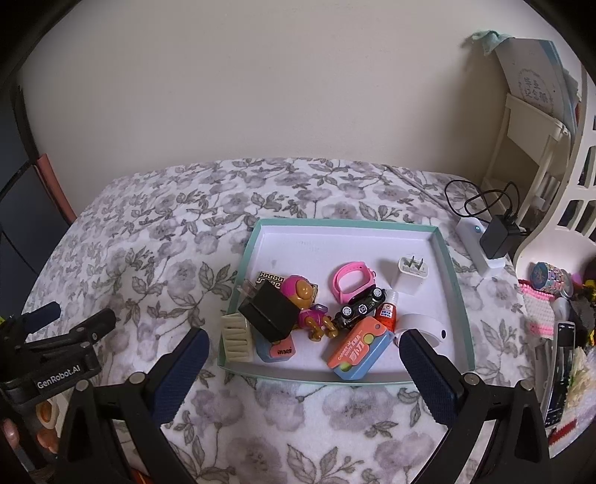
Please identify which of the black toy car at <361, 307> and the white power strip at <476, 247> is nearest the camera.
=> the black toy car
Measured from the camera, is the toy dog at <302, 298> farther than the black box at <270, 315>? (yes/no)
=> yes
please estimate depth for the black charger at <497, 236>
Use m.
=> 0.246 m
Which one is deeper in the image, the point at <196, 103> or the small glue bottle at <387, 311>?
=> the point at <196, 103>
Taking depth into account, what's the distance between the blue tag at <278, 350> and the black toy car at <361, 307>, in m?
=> 0.101 m
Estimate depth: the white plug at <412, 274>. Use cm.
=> 25.3 cm
